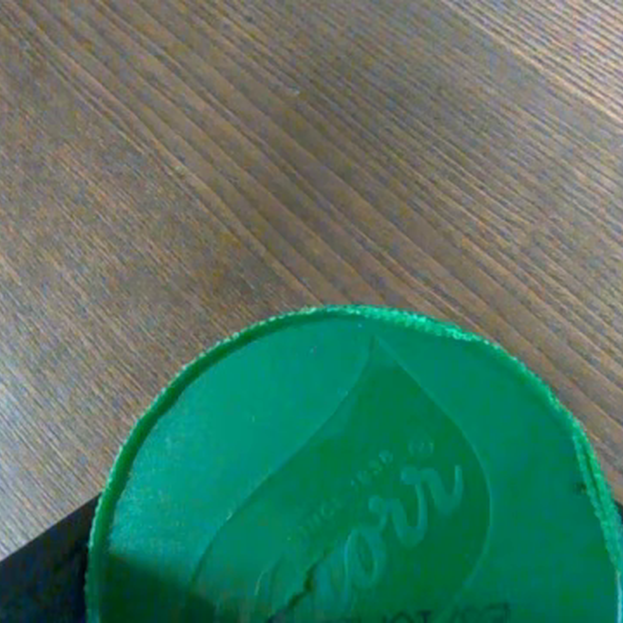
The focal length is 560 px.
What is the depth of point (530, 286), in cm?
15.8
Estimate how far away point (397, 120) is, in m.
0.176
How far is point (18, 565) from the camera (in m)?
0.064
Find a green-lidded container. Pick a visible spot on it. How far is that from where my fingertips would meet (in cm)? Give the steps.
Where the fingertips would meet: at (345, 515), depth ≈ 9.5 cm
Green-lidded container: at (357, 481), depth ≈ 6.8 cm
Forward = object depth − fingertip depth = 6.8 − 9.5 = -2.7 cm
Right of the fingertips ≈ 0.2 cm
Down from the fingertips ≈ -1.4 cm
Total distance = √(forward² + right² + down²) = √((-2.7)² + 0.2² + (-1.4)²) = 3.0 cm
